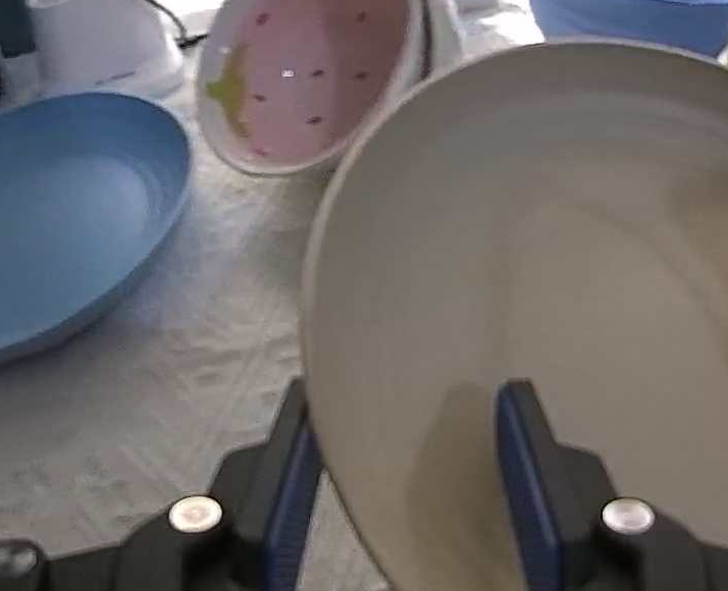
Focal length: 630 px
Prompt: From the surface at (476,332), how far is the surface at (637,449)?
Response: 2 inches

Prompt: What's the range from the camera to the surface at (476,332)?
[A] 6 inches
[B] 11 inches
[C] 3 inches
Response: A

Prompt: From where the camera is, is the surface at (177,465) the more distant one compared to the surface at (637,449)?
[A] No
[B] Yes
Response: B

